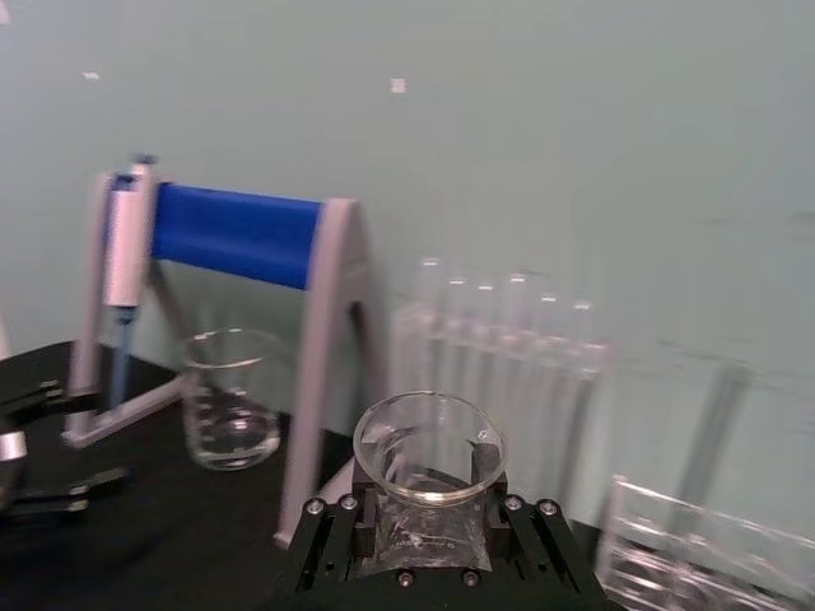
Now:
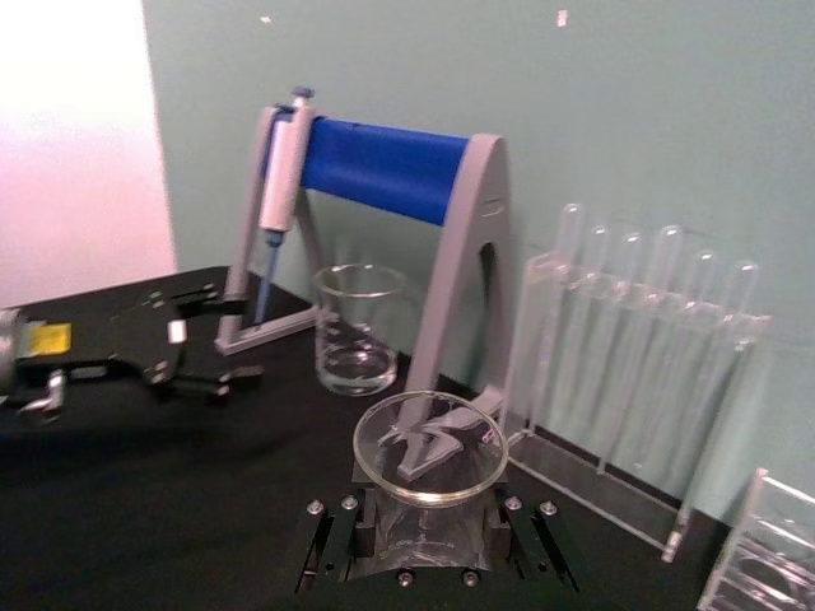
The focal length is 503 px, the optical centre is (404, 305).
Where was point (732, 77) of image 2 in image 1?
[548, 141]
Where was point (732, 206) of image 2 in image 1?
[564, 250]
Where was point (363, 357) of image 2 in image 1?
[241, 425]
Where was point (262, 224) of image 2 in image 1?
[110, 300]
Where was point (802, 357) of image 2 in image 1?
[635, 373]
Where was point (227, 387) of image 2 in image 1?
[84, 501]
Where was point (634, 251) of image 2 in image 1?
[489, 298]
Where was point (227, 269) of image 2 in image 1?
[70, 347]
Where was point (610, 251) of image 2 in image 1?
[468, 299]
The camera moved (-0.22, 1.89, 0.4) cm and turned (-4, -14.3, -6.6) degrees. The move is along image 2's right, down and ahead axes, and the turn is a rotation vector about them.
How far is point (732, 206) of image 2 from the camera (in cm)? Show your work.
In image 1: (564, 250)
Lens distortion: small
Without the rotation = (564, 250) rotated by (4, 14.3, 6.6) degrees = (728, 234)
Disparity in y = 234 − 206 = 28 px
Pixels from centre = 234 − 305 = -71 px
Depth = (focal length × move down − pixels from centre × move ahead) / disparity = (503 × 1.89 − (-71) × 0.4) / 28 = (950.67 − (-28.4)) / 28 = 979.07 / 28 = 35.0 cm
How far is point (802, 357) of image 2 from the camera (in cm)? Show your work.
In image 1: (635, 373)
Lens distortion: small
Without the rotation = (635, 373) rotated by (4, 14.3, 6.6) degrees = (798, 384)
Disparity in y = 384 − 357 = 27 px
Pixels from centre = 384 − 305 = 79 px
Depth = (focal length × move down − pixels from centre × move ahead) / disparity = (503 × 1.89 − 79 × 0.4) / 27 = (950.67 − 31.6) / 27 = 919.07 / 27 = 34.0 cm
